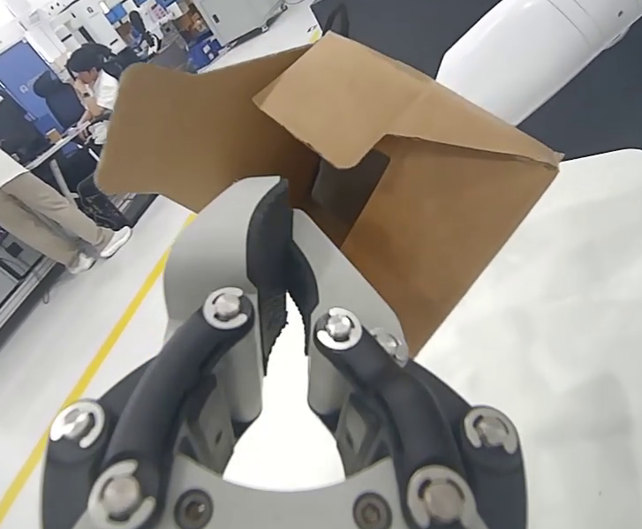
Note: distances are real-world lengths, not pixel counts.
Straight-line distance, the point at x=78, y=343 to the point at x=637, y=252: 237.2 cm.
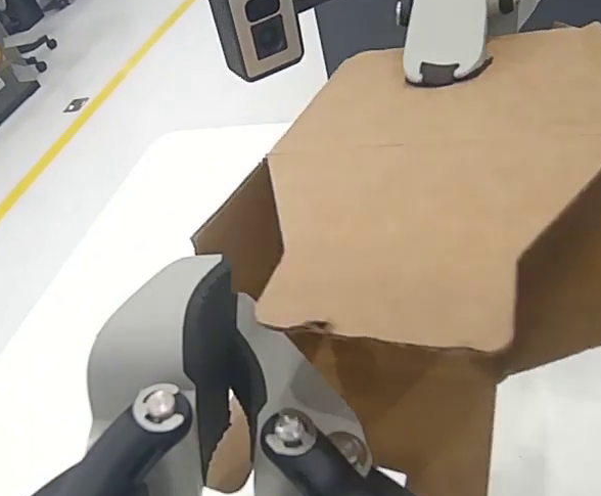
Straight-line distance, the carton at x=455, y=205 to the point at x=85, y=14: 404.6 cm.
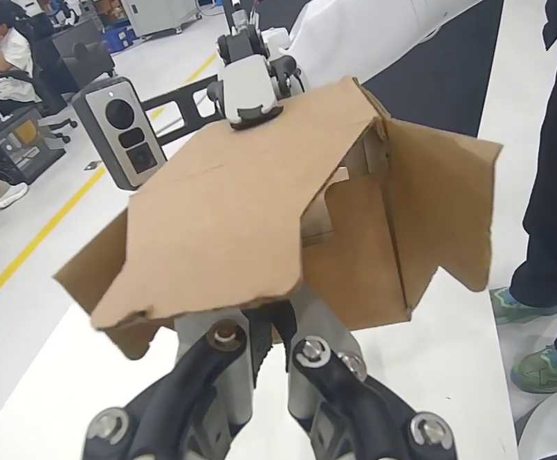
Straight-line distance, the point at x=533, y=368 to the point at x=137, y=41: 655.4 cm.
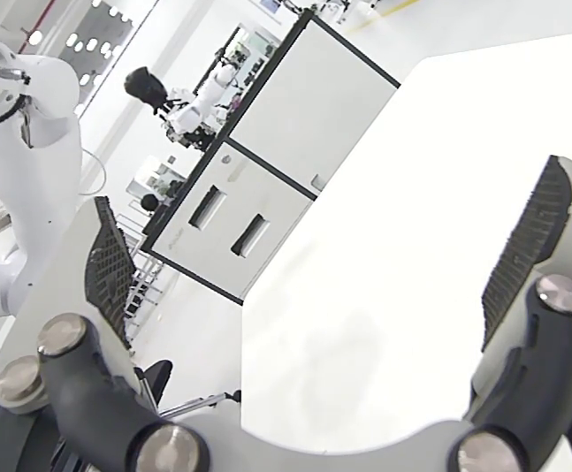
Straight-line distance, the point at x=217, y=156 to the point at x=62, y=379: 98.1 cm.
